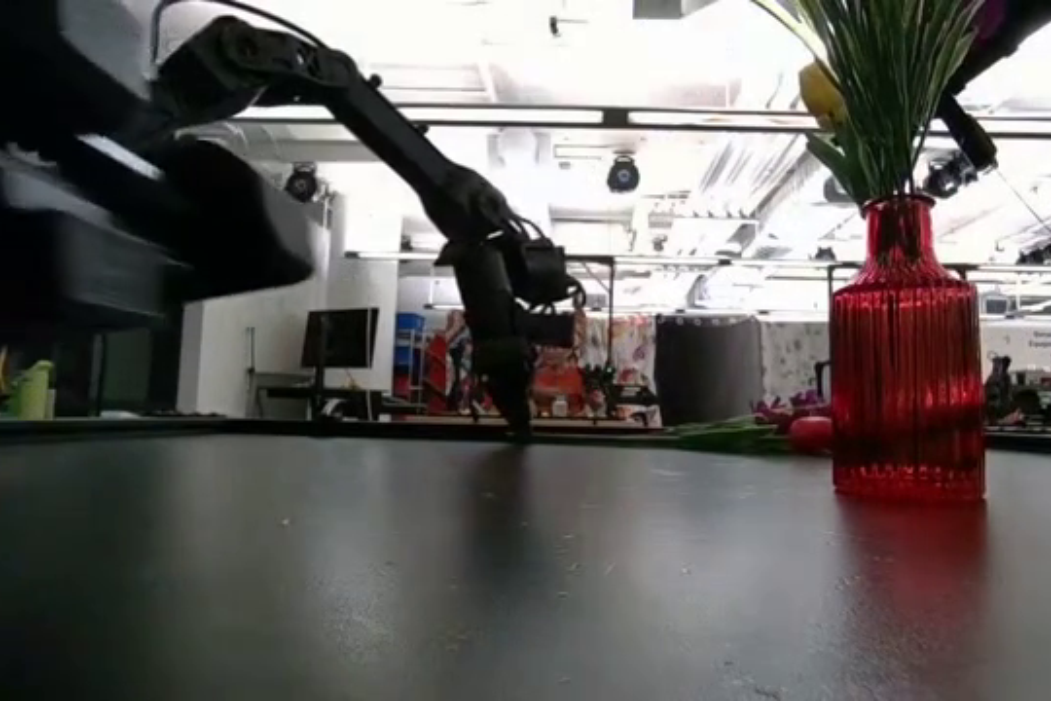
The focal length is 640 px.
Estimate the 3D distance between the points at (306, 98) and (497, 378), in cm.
31.9
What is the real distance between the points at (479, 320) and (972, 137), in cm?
47.5
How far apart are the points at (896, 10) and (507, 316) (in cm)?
43.4
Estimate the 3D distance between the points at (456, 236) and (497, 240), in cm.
4.7
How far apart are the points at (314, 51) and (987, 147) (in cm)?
58.1
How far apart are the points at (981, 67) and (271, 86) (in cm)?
61.2
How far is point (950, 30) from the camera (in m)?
0.498
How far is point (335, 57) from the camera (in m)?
0.572
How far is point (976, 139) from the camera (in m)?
0.527
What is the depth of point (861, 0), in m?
0.495
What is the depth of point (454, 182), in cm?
65.0
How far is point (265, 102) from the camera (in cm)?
58.5
